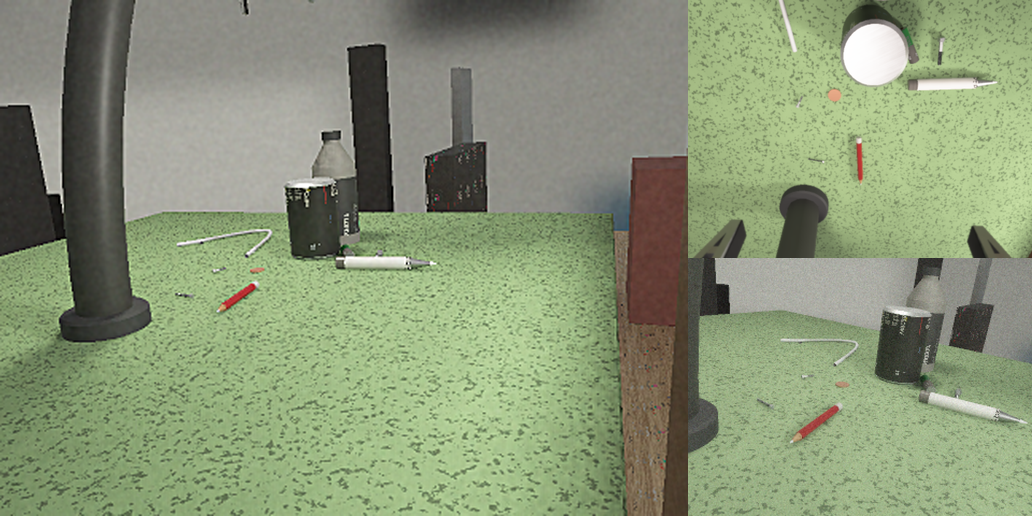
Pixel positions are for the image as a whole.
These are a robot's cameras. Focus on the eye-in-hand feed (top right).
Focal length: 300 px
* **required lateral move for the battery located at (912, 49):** right
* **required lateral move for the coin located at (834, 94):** left
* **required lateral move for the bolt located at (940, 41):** right
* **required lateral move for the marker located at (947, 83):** right
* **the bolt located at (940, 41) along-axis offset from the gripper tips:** 339 mm
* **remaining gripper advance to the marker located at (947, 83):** 334 mm
